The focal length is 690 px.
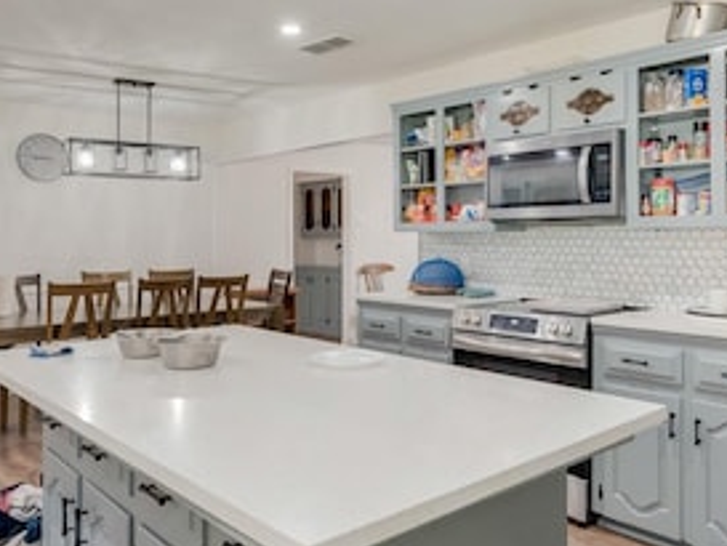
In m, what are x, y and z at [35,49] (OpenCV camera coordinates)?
(-2.00, -1.37, 4.03)

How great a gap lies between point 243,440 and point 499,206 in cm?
280

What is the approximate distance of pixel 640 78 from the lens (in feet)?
10.8

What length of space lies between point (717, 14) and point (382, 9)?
153cm

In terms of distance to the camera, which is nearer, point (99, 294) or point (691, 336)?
point (691, 336)

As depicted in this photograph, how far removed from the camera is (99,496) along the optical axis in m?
1.81

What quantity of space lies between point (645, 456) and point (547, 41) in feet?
7.69

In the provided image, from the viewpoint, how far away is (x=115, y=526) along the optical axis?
5.67 ft

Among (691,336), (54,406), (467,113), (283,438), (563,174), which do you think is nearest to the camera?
(283,438)

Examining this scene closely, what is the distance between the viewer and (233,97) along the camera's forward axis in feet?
18.4

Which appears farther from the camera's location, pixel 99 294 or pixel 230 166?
pixel 230 166

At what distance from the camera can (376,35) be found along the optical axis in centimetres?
388

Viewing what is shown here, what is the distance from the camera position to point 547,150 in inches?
142

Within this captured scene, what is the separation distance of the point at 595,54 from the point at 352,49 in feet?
4.61

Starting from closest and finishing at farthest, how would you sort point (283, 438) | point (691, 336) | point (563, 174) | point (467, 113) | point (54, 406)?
1. point (283, 438)
2. point (54, 406)
3. point (691, 336)
4. point (563, 174)
5. point (467, 113)

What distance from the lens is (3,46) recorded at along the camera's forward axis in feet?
13.0

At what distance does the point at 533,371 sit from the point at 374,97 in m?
2.68

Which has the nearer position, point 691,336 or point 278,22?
point 691,336

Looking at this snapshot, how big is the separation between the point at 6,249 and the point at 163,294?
1.89 metres

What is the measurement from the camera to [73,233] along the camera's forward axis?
241 inches

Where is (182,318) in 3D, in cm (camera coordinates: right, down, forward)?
(-130, 30, 488)

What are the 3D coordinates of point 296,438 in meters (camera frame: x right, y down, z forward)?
(-0.13, 0.31, 1.33)

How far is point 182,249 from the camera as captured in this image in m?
6.88
